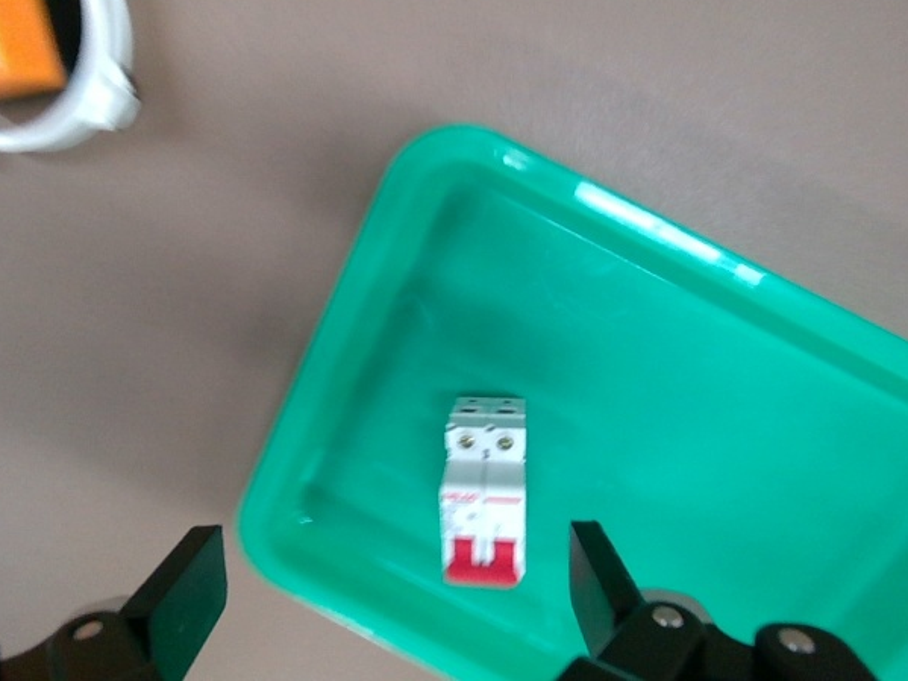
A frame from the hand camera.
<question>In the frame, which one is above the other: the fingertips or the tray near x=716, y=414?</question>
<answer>The tray near x=716, y=414.</answer>
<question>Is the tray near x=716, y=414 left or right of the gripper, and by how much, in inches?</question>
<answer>5.9 inches to the right.</answer>
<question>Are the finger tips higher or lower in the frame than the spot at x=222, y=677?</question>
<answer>Higher.</answer>
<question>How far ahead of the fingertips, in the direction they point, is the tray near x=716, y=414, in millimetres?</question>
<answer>Around 124 millimetres.</answer>
